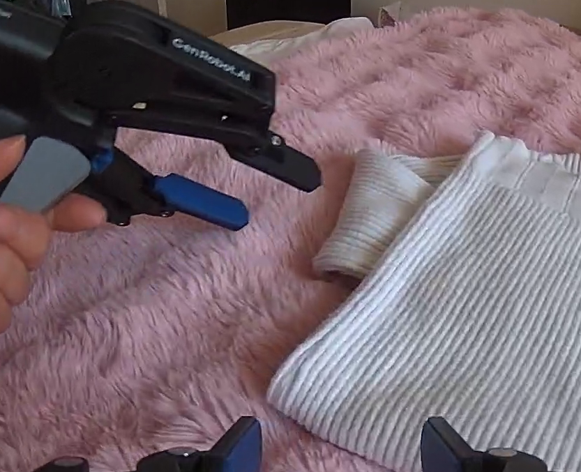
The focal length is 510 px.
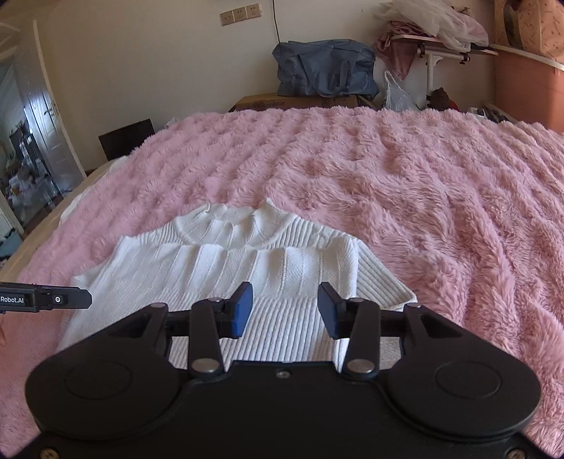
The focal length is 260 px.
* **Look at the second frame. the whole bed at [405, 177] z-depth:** 34.2 cm.
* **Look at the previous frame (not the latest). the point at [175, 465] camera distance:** 8.5 cm.
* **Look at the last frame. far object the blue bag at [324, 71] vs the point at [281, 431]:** The blue bag at [324, 71].
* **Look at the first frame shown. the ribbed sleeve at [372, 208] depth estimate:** 29.4 cm.
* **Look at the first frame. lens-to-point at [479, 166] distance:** 34.2 cm.
